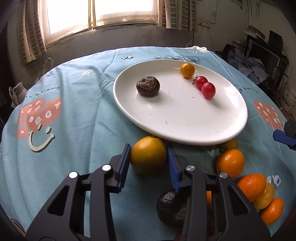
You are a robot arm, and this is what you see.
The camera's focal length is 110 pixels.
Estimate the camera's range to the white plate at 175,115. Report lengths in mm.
174 mm
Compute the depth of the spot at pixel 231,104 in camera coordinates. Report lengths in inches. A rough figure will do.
7 in
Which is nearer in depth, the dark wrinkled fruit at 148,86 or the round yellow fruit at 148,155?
The round yellow fruit
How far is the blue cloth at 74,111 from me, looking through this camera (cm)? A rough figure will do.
17 cm
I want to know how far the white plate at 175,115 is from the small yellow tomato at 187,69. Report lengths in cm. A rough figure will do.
14 cm
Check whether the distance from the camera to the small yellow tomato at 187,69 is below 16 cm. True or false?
False
